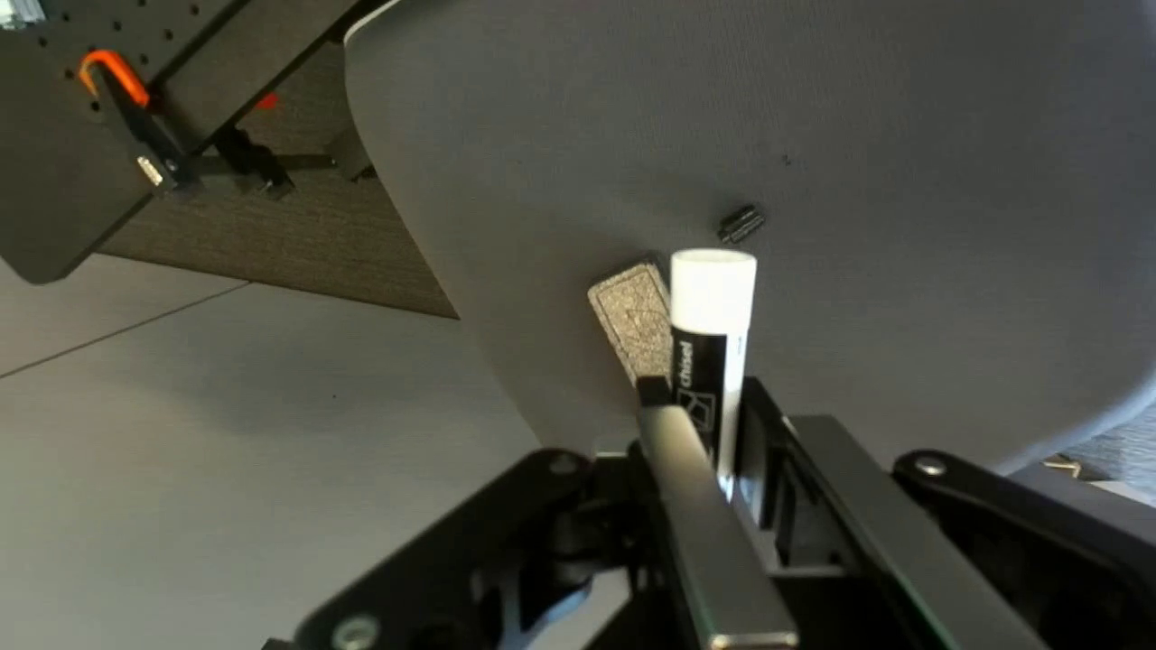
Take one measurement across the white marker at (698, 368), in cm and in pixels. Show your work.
Real size ≈ 1.6 cm
Endpoints: (673, 366), (743, 374)
Size in pixels = √((743 − 673)² + (374 − 366)²) = 70 px
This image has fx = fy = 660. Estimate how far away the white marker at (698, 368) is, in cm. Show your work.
Distance from the camera = focal length × real size / size in pixels = 660 × 1.6 / 70 = 15.1 cm
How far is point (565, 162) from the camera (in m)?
0.431
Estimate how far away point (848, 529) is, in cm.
10.1
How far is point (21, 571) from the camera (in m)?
0.516
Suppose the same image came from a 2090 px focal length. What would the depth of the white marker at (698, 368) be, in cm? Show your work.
Distance from the camera = focal length × real size / size in pixels = 2090 × 1.6 / 70 = 47.8 cm
